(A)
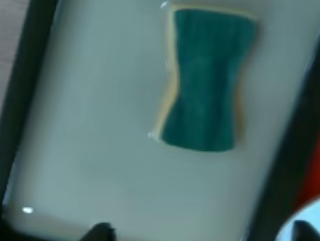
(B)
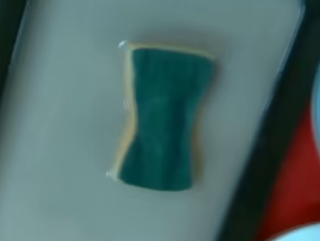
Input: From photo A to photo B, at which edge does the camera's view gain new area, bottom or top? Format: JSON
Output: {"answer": "top"}
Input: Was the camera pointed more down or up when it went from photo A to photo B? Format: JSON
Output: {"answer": "up"}
